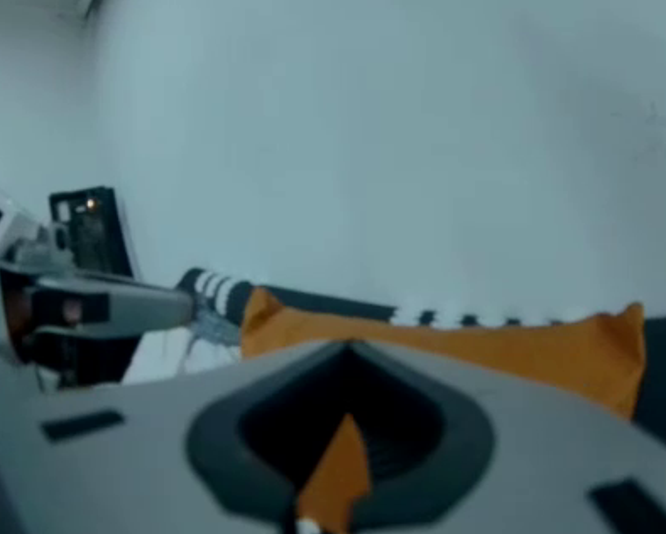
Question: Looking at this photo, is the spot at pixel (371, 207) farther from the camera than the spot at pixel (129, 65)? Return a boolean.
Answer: False

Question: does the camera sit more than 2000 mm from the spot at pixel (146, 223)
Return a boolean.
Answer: False

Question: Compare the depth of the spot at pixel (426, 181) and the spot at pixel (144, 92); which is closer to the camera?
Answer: The spot at pixel (426, 181)

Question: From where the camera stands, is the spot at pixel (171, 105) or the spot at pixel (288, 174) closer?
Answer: The spot at pixel (288, 174)

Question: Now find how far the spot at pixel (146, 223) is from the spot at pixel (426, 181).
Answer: 1206 mm

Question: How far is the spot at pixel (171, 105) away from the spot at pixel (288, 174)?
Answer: 581 mm

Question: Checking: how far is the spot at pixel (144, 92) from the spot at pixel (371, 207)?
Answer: 1079 mm

